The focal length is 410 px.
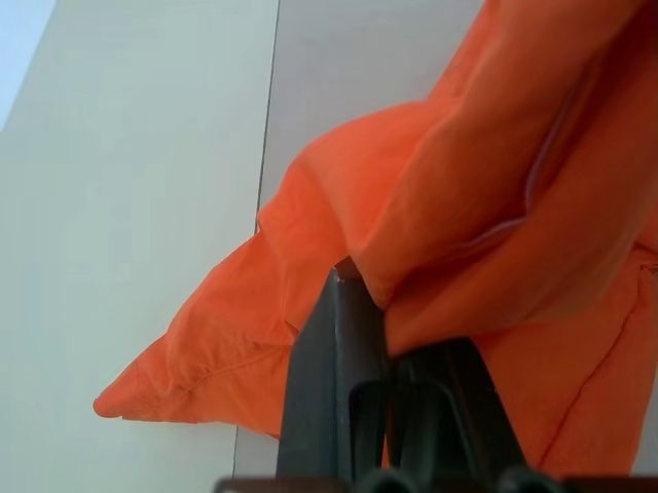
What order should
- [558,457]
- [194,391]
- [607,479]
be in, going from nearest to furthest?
[607,479] < [558,457] < [194,391]

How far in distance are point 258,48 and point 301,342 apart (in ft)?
1.09

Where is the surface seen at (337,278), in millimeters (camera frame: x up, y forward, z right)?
(-5, 73, 1)

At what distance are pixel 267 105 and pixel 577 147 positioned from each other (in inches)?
10.67

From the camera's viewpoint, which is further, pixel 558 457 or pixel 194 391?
pixel 194 391

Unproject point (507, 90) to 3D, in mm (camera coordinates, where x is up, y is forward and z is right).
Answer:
(25, 64, 28)

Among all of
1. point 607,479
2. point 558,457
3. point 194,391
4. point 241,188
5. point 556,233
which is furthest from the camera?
point 241,188

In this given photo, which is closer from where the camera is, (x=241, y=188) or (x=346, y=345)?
(x=346, y=345)

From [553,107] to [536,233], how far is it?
0.02 m

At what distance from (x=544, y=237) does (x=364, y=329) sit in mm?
36

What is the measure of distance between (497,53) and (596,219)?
3.4 cm

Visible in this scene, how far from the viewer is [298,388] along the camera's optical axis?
6.4cm

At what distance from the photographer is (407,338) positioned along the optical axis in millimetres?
64

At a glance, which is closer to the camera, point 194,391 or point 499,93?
point 499,93

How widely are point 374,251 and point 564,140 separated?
3.7 cm

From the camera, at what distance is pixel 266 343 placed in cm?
13.0

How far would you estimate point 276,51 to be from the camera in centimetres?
32.7

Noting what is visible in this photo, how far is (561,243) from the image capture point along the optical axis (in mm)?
72

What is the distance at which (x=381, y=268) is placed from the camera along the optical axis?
2.64 inches

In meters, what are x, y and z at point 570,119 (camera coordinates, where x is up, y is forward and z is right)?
(0.021, 0.064, 0.039)

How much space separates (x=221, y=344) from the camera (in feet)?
0.47

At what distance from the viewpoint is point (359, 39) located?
290 millimetres

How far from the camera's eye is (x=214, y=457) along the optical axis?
0.671 feet
